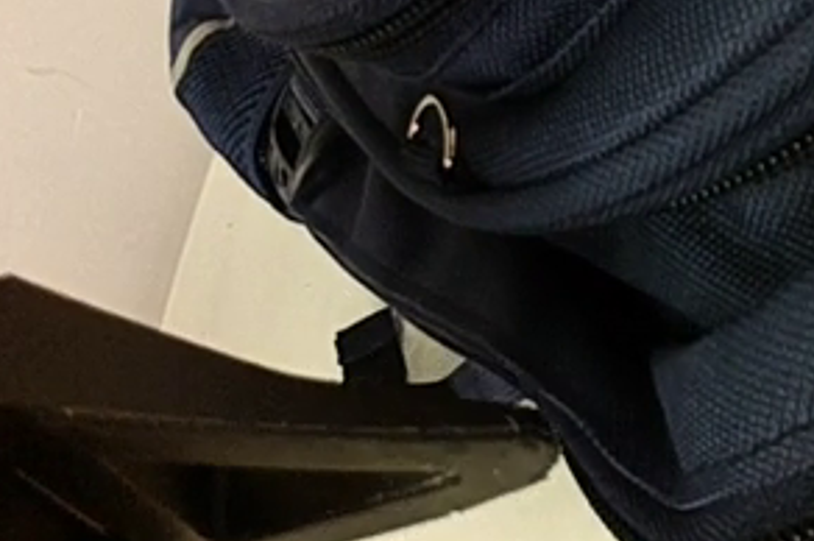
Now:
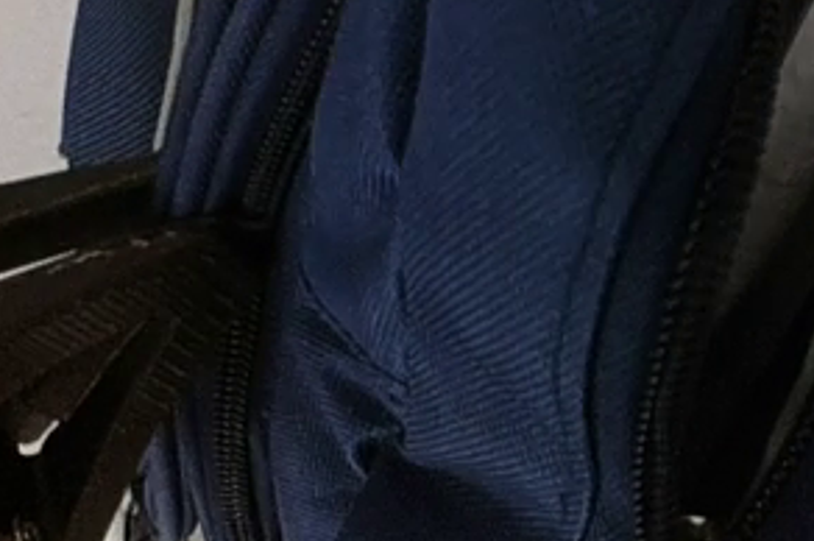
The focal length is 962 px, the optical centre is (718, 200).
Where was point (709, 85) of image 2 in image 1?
moved
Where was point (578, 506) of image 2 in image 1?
moved
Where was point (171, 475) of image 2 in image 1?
on the gripper
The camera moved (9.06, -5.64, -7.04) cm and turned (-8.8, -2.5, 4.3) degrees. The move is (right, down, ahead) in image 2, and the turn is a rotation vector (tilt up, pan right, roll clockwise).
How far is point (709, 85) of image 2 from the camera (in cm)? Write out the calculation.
Same point in image 1: it moved, so can't triangulate
Estimated depth ≈ 8.8 cm
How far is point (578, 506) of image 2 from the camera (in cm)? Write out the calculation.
Same point in image 1: it moved, so can't triangulate
Estimated depth ≈ 9.2 cm
